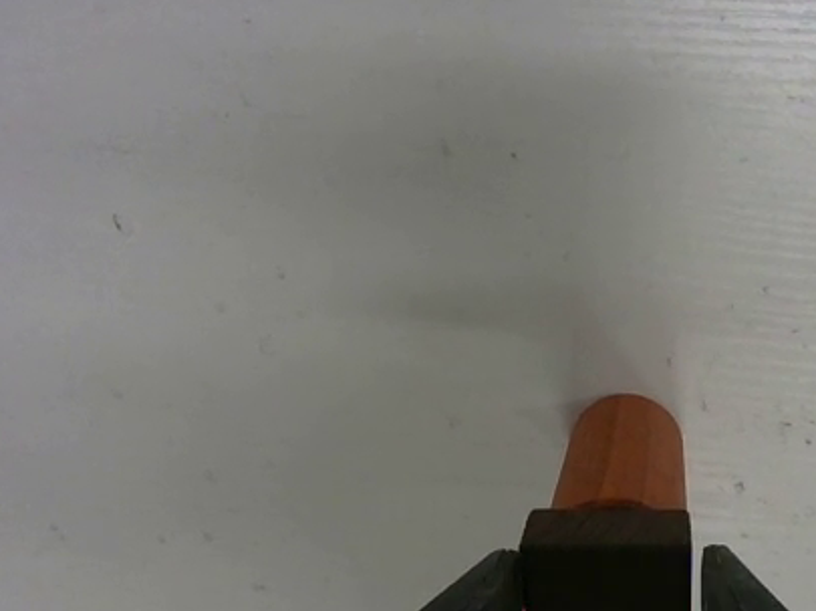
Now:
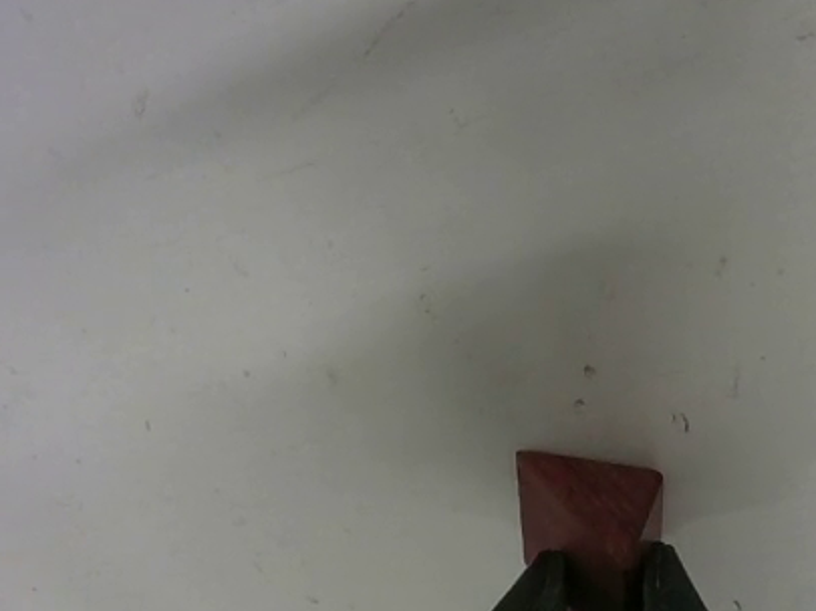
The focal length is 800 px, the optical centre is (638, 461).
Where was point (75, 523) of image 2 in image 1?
[666, 85]
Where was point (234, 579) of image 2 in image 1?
[798, 209]
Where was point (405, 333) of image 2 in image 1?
out of view
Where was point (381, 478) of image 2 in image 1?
out of view
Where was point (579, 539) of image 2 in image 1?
moved
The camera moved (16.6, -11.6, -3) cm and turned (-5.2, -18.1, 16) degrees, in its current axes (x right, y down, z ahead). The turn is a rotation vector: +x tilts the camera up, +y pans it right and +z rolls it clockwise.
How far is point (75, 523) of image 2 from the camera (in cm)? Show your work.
Match in image 1: (666, 85)
Lens distortion: too large to triangulate
Depth by eye: about 18.6 cm
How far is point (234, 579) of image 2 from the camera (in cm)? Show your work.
Match in image 1: (798, 209)
Lens distortion: small
Corrected for the turn = (798, 209) rotated by (5.2, 18.1, -16) degrees = (994, 15)
Disparity in x = 994 - 234 = 760 px
Pixels from centre = 994 - 638 = 356 px
Depth = (focal length * move right - pixels from centre * move ahead) / disparity = (800 * 16.6 - 356 * (-3)) / 760 = (13280 - (-1068)) / 760 = 14348 / 760 = 18.9 cm
